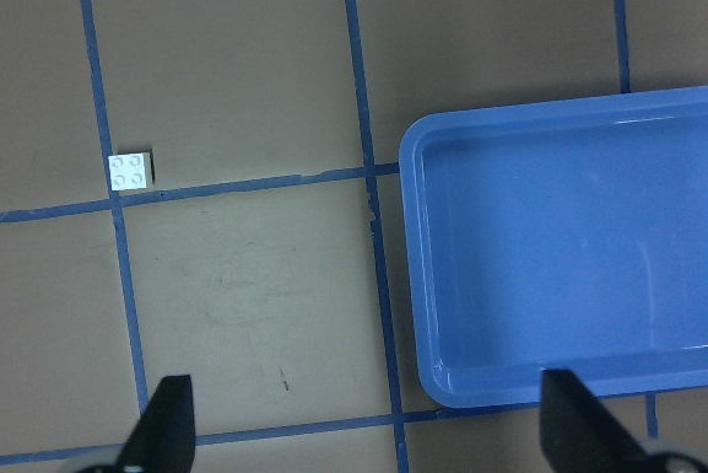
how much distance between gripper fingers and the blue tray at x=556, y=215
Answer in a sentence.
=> The gap from the gripper tips to the blue tray at x=556, y=215 is around 0.423 m.
